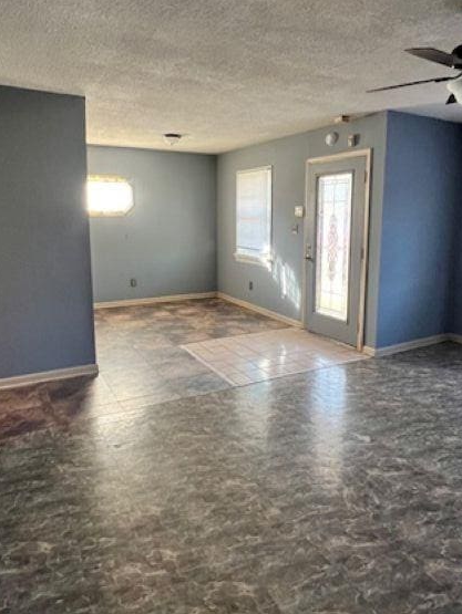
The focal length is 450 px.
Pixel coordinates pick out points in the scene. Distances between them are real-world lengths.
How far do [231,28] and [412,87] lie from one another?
176 centimetres

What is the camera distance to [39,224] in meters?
3.75

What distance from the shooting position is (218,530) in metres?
2.20

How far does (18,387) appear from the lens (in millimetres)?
3858

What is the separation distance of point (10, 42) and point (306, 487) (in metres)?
3.05

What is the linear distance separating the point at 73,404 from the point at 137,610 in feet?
6.67

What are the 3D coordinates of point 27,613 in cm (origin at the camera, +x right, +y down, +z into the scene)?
(-75, 112, 177)

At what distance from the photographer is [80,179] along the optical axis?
12.5 feet

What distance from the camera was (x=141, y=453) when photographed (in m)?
2.89

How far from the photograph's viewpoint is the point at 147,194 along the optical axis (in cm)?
690

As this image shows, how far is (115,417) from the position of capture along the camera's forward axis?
3.37 meters

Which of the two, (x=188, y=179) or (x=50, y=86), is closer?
(x=50, y=86)

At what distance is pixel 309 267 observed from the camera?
5505 millimetres

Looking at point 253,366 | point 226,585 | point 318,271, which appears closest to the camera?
point 226,585

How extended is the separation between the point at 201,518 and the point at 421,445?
1529 mm

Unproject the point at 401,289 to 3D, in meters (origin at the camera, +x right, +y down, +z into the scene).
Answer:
(1.82, -0.20, 4.72)

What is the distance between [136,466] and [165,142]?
4683 mm

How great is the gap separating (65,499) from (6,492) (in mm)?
343

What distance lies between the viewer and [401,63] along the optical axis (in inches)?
111

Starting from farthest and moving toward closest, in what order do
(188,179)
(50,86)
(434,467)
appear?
(188,179), (50,86), (434,467)

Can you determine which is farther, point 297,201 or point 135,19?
point 297,201

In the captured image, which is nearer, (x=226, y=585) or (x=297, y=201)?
(x=226, y=585)

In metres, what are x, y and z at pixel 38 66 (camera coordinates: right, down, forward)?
(-1.32, -1.65, 2.98)
